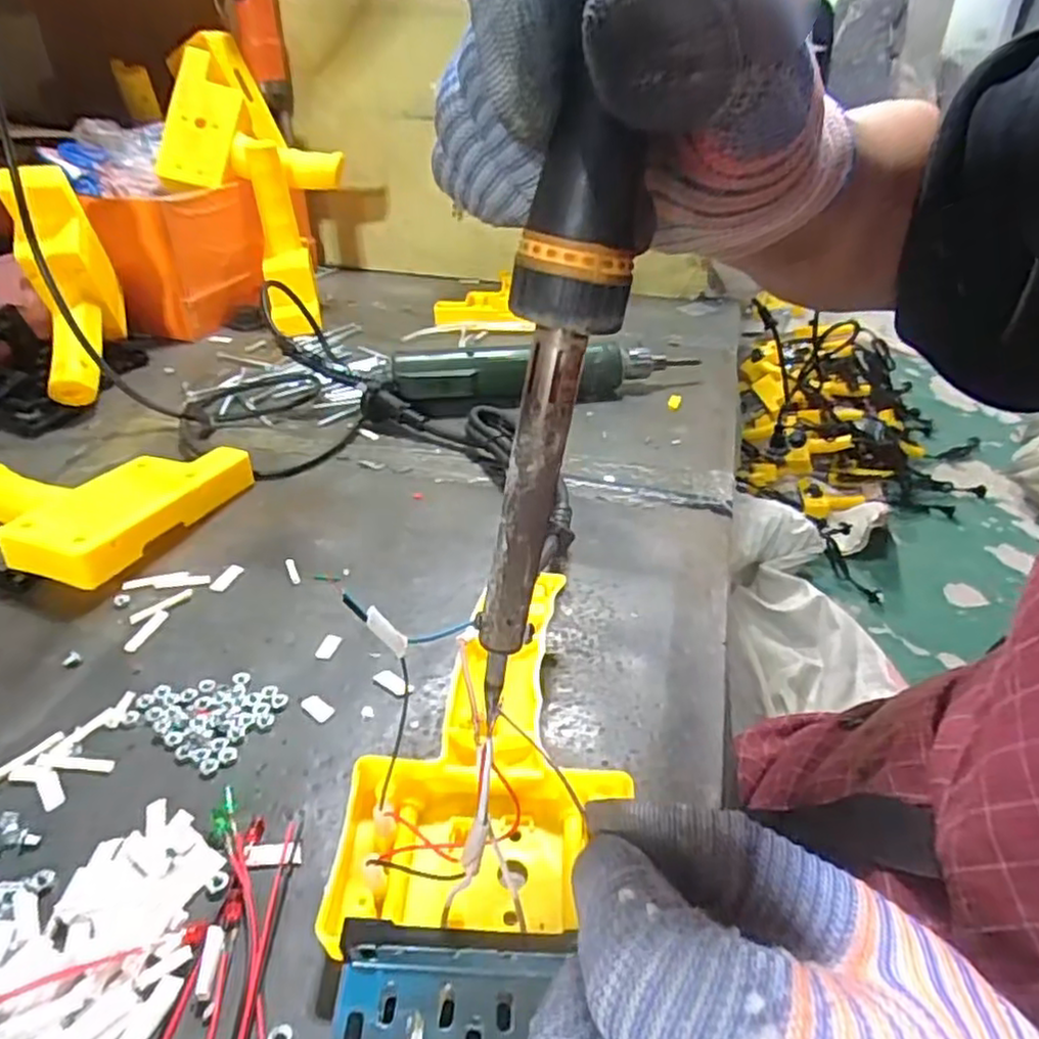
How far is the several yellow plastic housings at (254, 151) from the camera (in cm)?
65.7
